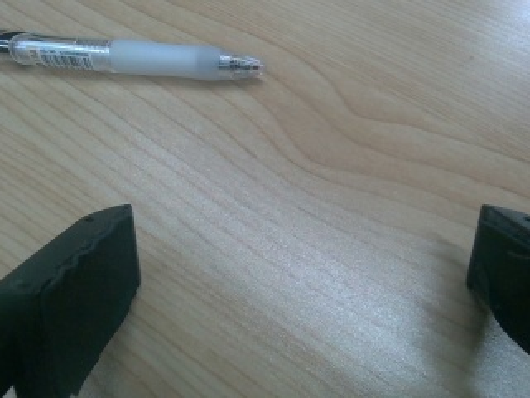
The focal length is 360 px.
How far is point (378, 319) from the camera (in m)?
0.09
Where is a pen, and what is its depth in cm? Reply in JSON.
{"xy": [118, 55], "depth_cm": 12.5}
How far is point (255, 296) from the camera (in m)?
0.10
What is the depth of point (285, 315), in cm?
9.4
